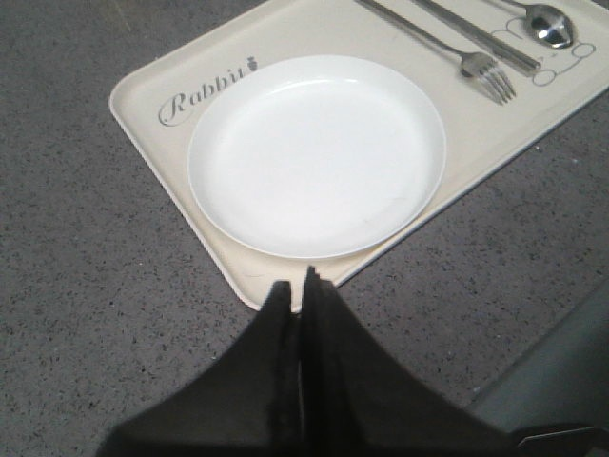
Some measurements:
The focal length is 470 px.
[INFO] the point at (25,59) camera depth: 0.462m
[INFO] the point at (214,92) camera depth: 0.404m
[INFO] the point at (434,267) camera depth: 0.297m
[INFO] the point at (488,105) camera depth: 0.362m
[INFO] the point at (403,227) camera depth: 0.298m
